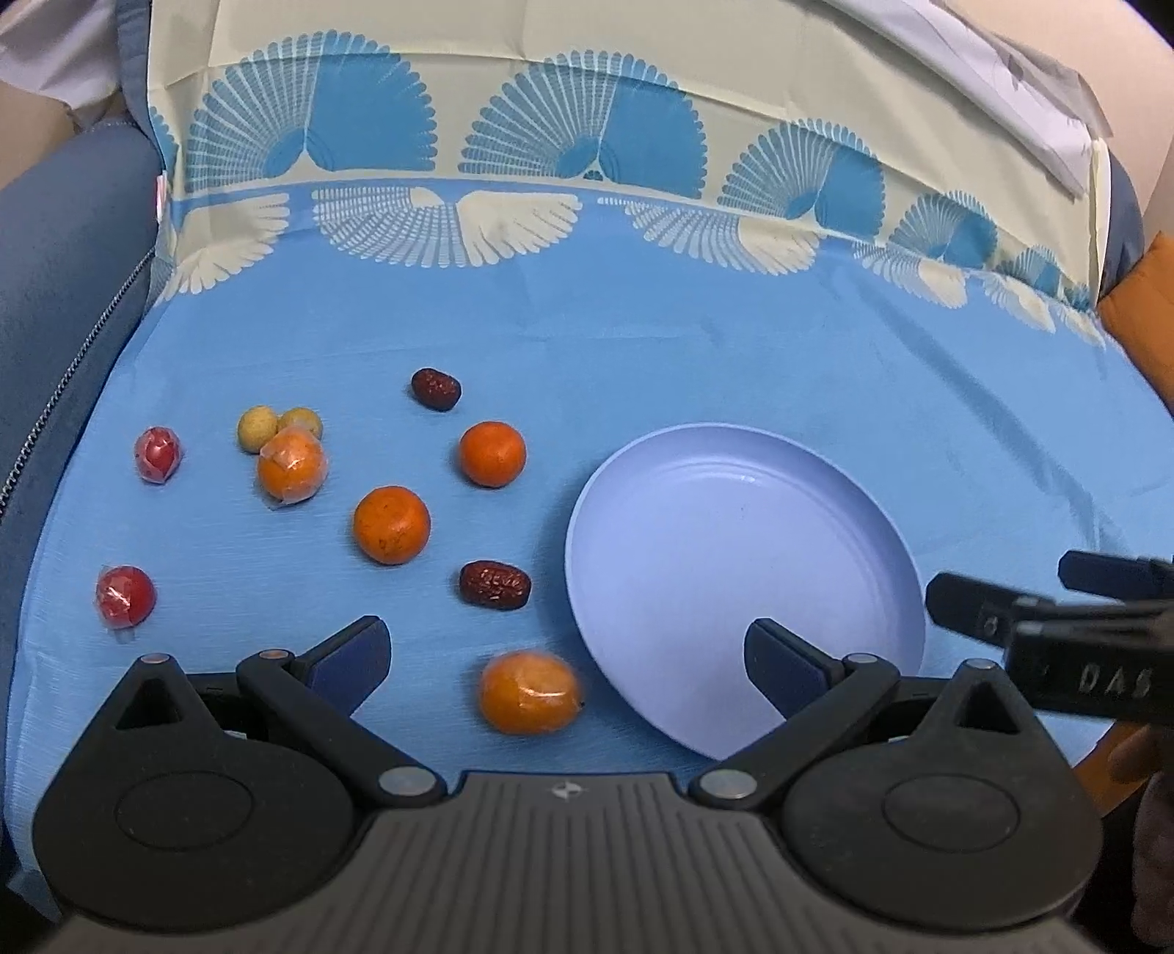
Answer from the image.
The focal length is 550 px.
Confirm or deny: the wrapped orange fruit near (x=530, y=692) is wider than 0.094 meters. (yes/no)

no

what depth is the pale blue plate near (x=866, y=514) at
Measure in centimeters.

The depth is 32.8 centimeters.

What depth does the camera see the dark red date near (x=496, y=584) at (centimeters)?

Its depth is about 27.8 centimeters.

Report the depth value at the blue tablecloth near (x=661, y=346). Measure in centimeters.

That's 43.2 centimeters.

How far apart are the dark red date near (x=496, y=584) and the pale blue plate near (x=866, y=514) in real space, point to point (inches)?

They're about 9.6 inches apart.

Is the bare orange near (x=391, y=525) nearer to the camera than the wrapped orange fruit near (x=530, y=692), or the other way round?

Closer: the wrapped orange fruit

